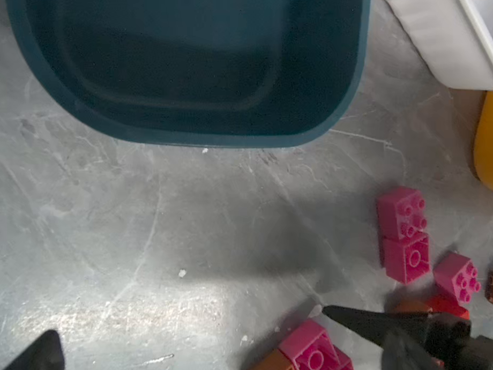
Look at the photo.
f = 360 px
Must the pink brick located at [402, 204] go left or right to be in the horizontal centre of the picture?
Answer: left
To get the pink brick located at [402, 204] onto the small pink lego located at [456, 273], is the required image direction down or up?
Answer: down
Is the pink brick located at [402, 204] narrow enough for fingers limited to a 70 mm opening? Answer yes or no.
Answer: yes
